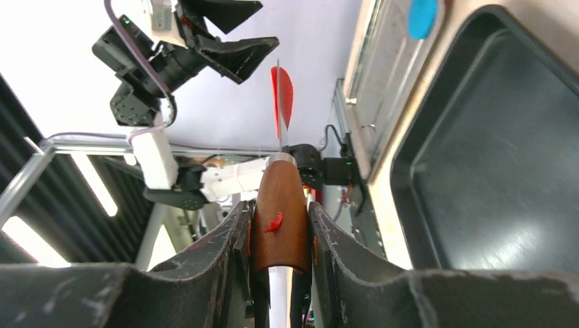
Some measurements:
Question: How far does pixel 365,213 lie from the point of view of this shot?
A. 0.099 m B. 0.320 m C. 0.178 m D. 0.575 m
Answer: D.

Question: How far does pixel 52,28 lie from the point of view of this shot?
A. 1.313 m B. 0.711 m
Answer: B.

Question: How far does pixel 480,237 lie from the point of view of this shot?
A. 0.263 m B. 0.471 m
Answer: A.

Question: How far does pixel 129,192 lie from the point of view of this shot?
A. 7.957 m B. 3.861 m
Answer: B.

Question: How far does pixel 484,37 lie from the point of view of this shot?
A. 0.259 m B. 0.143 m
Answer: A.

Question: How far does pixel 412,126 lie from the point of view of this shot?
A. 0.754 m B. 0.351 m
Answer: B.

